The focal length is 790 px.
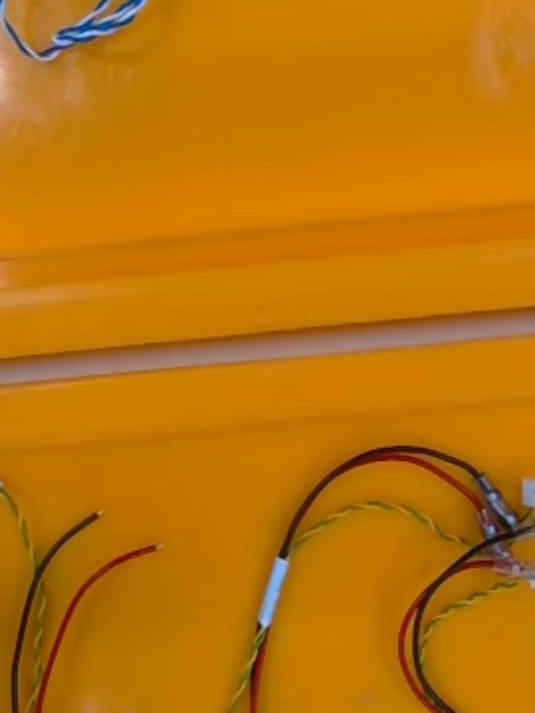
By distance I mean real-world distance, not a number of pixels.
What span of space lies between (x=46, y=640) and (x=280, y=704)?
0.08m

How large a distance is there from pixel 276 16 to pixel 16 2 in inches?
2.84

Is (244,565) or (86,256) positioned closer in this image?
(86,256)

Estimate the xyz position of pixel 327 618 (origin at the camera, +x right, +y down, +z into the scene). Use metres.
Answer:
(0.020, 0.085, 0.252)

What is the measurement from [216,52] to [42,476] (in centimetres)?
13.7

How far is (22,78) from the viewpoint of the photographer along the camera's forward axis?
225 mm

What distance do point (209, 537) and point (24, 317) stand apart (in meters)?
0.10

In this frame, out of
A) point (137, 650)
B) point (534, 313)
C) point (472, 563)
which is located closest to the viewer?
point (534, 313)

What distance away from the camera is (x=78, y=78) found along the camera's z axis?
22.4cm

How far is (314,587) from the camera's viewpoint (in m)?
0.25

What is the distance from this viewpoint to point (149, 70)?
0.730 ft

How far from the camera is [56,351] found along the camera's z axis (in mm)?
174

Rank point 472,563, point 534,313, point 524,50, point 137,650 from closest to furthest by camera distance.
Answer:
point 534,313
point 524,50
point 472,563
point 137,650

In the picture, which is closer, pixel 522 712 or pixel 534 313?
pixel 534 313

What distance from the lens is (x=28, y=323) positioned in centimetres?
17.4

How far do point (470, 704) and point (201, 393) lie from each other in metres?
0.16

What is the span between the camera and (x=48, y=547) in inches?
9.92

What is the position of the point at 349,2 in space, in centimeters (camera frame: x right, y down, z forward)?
(2.3, -9.8, 21.6)

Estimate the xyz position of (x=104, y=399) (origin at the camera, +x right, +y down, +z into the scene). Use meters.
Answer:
(-0.036, 0.010, 0.177)

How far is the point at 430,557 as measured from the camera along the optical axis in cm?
24.6

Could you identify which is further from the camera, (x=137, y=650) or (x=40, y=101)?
(x=137, y=650)

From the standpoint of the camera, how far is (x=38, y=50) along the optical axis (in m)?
0.22

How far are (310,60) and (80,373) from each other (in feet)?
0.36
